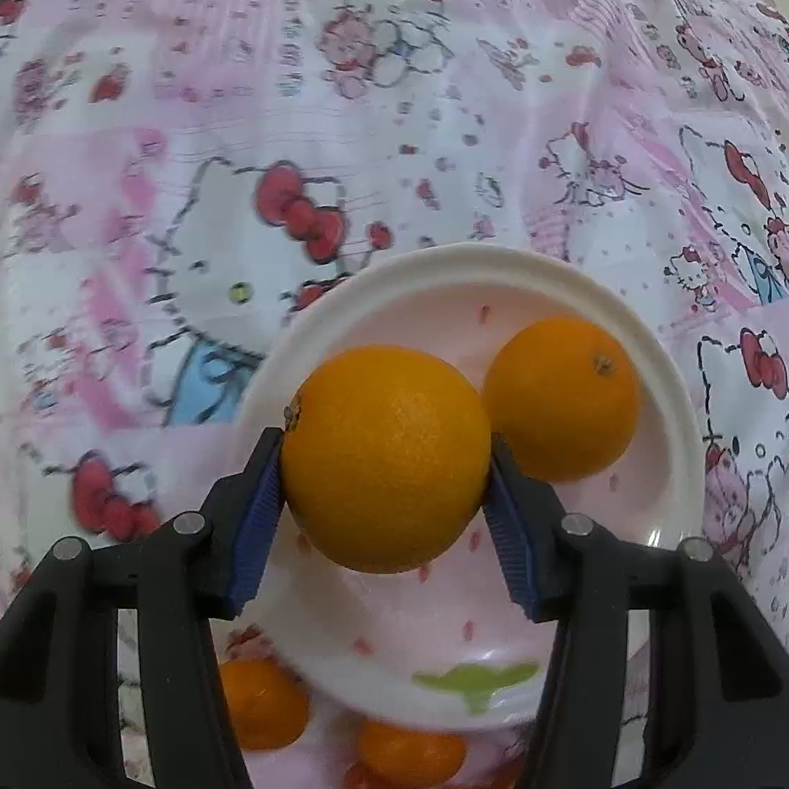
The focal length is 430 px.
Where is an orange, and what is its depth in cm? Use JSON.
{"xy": [388, 437], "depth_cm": 9.1}
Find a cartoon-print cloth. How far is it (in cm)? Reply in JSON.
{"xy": [247, 98], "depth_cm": 21.8}
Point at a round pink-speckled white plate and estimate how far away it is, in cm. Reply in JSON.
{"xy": [435, 646], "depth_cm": 13.9}
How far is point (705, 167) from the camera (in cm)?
22.1
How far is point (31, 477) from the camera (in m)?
0.126
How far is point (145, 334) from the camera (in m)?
0.164
